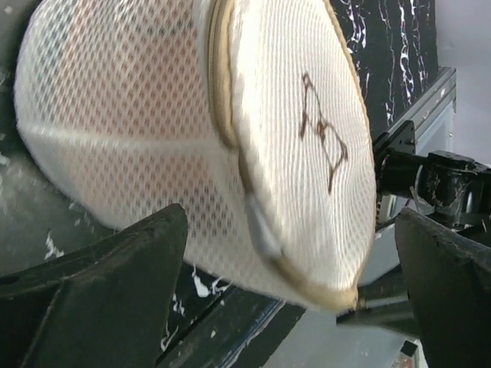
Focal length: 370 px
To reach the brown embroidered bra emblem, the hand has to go right.
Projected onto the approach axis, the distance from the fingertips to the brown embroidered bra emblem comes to 5 cm.
